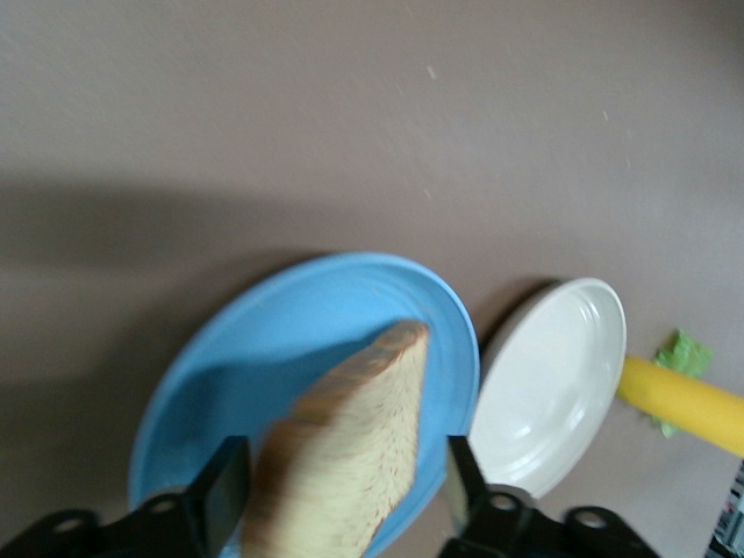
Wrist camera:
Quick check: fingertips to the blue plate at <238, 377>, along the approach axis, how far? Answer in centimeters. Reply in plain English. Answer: Only counting the approach direction, the blue plate at <238, 377> is forward of the fingertip plane by 4.8 cm.
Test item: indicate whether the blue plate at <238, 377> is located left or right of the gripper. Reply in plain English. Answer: For alignment with the blue plate at <238, 377>, the direction of travel is left.
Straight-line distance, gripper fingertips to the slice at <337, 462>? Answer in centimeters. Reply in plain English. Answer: The slice at <337, 462> is located 0.6 cm from the end effector's fingertips.
